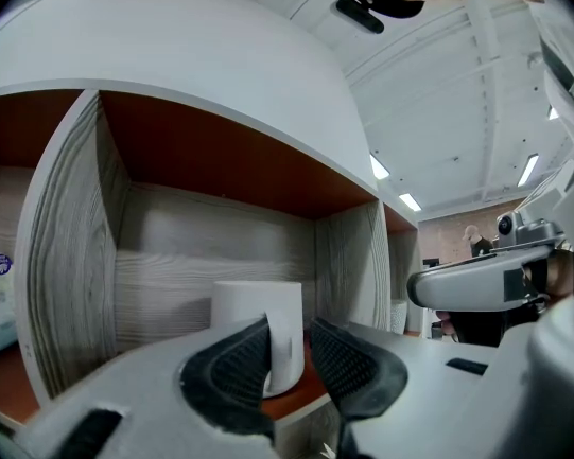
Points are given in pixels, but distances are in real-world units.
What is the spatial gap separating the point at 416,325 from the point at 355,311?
284mm

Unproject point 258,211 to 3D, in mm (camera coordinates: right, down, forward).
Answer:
(-44, -28, 245)

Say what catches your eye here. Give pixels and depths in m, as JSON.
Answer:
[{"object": "shelf", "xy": [215, 239], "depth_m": 0.200}]

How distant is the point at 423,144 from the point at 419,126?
41.6 cm

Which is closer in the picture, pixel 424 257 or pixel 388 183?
pixel 388 183

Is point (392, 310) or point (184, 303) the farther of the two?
point (392, 310)

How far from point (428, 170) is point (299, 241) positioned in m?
3.52

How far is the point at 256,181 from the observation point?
0.18 metres

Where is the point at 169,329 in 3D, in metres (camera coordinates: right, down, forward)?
(-0.137, 0.113, 0.141)

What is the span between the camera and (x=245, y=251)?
0.725ft

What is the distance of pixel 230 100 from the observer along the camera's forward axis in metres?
0.26

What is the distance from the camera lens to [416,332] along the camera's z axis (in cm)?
29.5

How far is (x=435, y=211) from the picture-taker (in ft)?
11.66

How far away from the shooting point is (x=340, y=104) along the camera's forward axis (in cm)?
55.6

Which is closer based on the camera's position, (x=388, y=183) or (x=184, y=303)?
(x=184, y=303)

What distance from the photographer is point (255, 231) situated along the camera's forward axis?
23.5 centimetres

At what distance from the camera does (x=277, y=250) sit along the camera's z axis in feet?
0.83

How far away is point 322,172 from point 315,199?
0.223 feet
